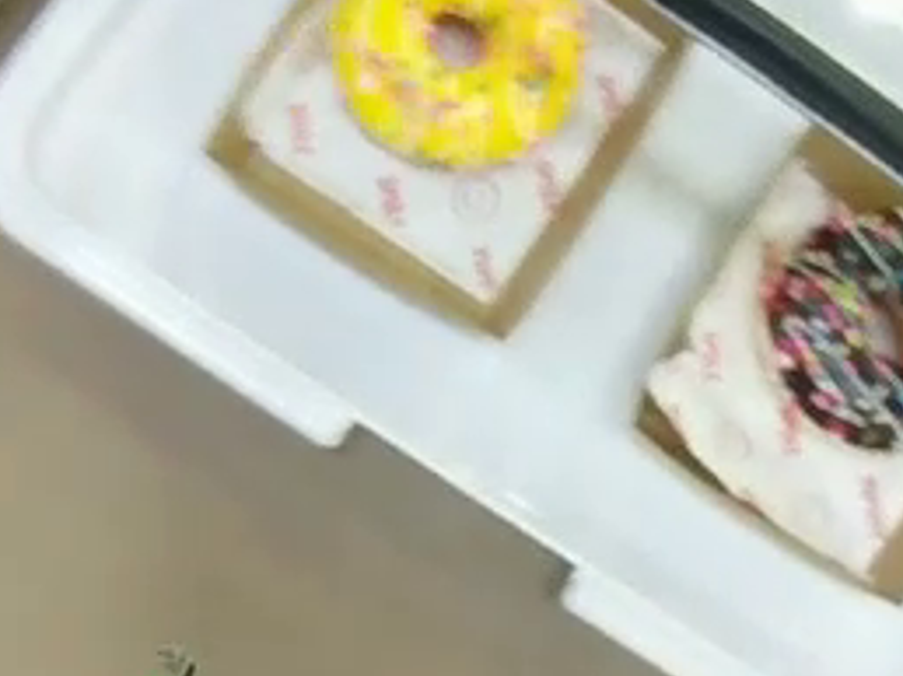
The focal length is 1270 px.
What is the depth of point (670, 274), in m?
0.49
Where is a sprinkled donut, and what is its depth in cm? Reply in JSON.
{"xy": [887, 330], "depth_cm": 47.6}
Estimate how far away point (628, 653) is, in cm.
48.6
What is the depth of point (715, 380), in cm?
49.0
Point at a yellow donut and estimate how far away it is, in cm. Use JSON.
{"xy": [460, 33], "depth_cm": 47.1}
